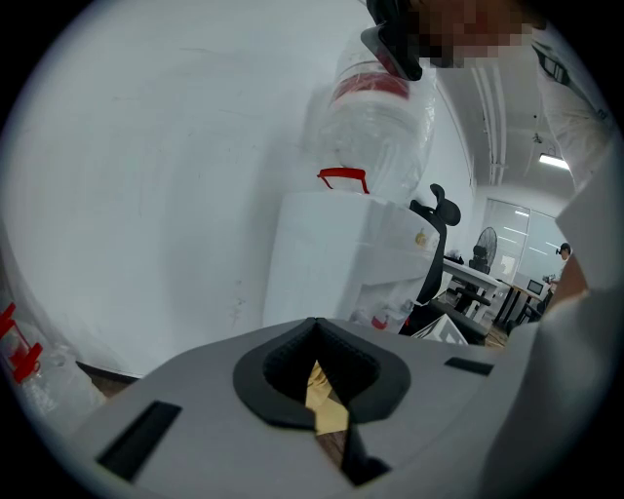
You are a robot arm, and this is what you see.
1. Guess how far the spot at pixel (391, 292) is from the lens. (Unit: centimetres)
I'd estimate 27.9 centimetres.
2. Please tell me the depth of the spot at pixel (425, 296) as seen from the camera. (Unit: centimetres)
67.3 centimetres.
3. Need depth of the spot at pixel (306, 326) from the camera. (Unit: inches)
The depth is 3.7 inches.
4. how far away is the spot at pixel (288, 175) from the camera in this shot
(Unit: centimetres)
I'd estimate 33.1 centimetres.
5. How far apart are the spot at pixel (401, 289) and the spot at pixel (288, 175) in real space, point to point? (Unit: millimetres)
Somewhere around 371 millimetres.
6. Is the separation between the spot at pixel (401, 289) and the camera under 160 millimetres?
No
